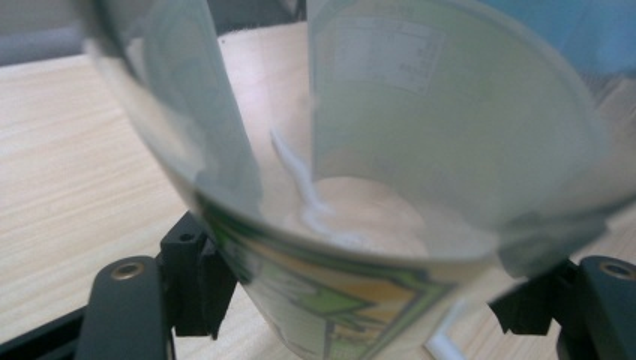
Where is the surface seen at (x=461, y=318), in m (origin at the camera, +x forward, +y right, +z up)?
(0.179, 0.079, -0.077)

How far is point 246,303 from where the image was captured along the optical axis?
0.172 m

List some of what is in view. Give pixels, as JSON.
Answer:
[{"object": "bottle", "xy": [390, 135]}]

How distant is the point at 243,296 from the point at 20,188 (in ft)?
0.521

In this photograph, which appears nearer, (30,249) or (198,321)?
(198,321)

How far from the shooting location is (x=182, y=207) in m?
0.207

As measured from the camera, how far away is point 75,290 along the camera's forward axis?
165 mm

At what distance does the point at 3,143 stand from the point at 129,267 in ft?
0.799

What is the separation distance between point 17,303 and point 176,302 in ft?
0.494

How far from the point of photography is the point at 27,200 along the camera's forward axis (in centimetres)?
19.7

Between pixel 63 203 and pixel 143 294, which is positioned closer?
pixel 143 294

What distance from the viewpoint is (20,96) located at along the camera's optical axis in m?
0.257

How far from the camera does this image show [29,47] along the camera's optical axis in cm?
112.5

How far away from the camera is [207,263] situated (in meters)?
0.073

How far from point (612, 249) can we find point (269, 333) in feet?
0.797

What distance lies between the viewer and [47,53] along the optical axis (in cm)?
116.8

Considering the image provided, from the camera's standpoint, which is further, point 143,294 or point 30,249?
point 30,249

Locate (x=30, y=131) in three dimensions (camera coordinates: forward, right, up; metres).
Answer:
(0.235, -0.209, 0.036)
